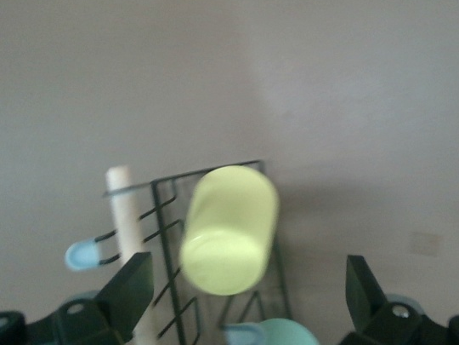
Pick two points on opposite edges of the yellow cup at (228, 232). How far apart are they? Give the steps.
Real span ≈ 8.9 cm
Opposite edges: (216, 294), (242, 165)
Apparent span = √((242 - 216)² + (294 - 165)²) = 132 px
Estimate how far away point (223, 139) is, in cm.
37.6
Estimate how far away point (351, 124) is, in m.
0.358
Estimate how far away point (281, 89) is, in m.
0.368
